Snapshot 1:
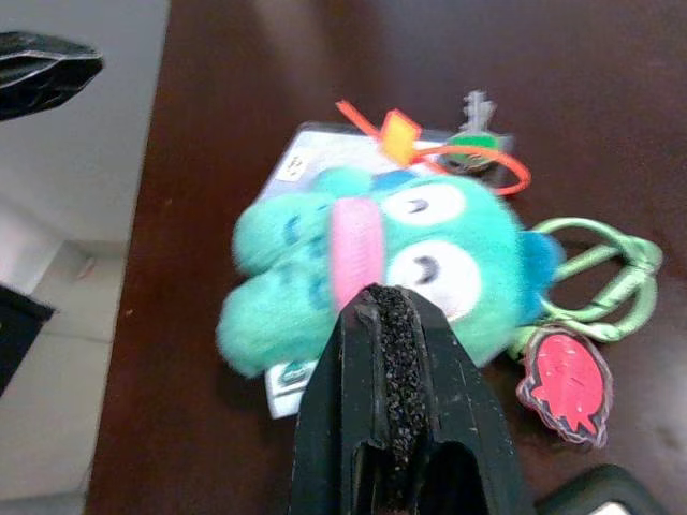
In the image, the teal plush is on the right.
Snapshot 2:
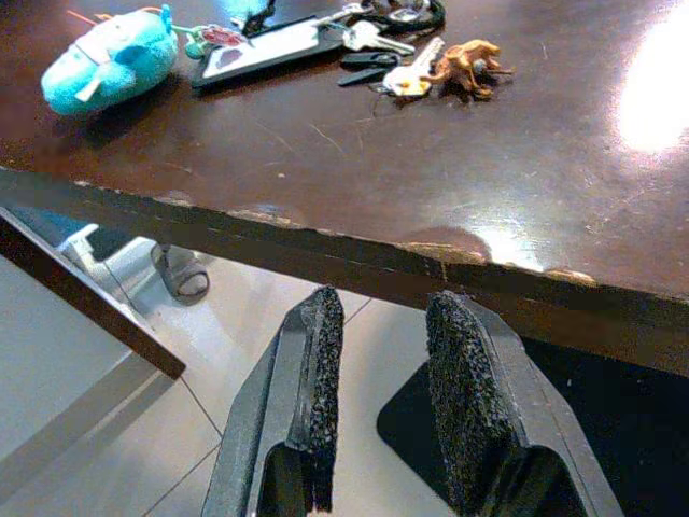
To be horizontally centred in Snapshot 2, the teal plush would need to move right.
